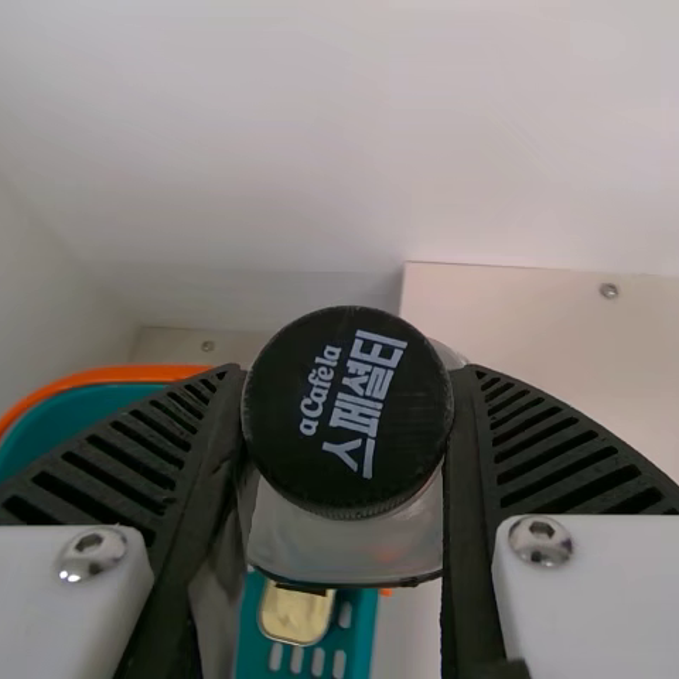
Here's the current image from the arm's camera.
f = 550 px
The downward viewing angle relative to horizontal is 60 deg.
